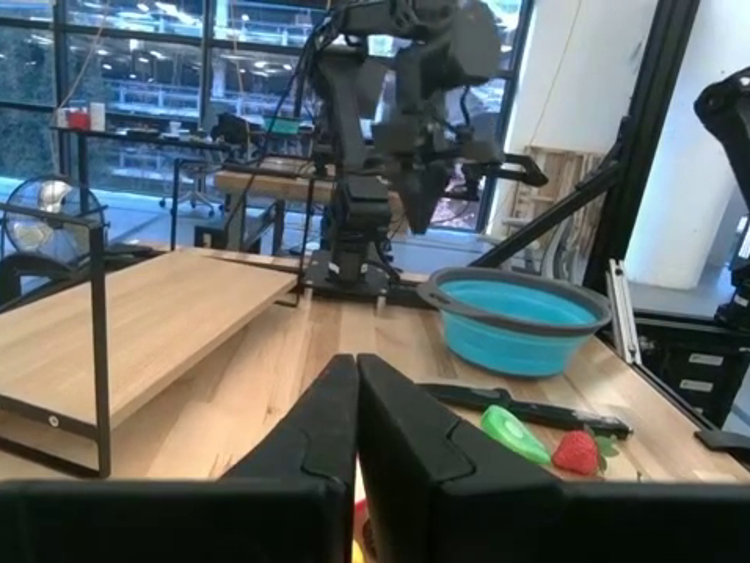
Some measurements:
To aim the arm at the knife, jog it 14 centimetres to the right and 22 centimetres down.
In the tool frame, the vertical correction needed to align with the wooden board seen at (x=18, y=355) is 14 centimetres down.
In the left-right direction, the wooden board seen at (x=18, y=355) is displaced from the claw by 26 centimetres to the left.
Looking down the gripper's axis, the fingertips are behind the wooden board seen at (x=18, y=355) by 28 centimetres.
